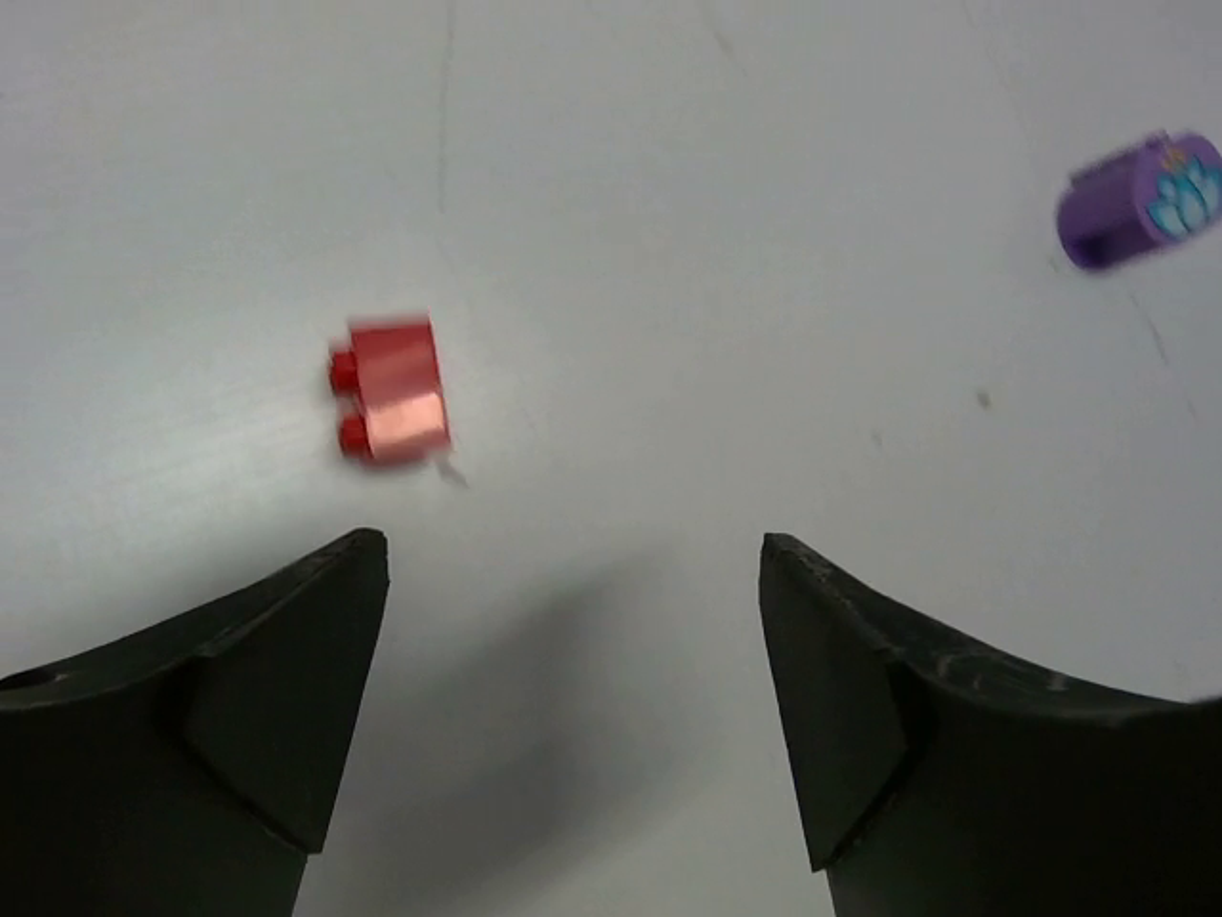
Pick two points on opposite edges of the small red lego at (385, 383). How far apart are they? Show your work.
Actual size ≈ 3.4 cm
Opposite edges: (377, 322), (398, 465)
Size in pixels = √((398 − 377)² + (465 − 322)²) = 145 px
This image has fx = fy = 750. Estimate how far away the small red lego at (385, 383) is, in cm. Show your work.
Distance from the camera = focal length × actual size ÷ size in pixels = 750 × 3.4 ÷ 145 = 17.6 cm
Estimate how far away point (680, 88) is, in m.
0.245
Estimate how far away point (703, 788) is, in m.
0.230
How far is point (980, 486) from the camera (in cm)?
28.1
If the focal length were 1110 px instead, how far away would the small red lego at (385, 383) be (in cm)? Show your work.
Distance from the camera = focal length × actual size ÷ size in pixels = 1110 × 3.4 ÷ 145 = 26.0 cm
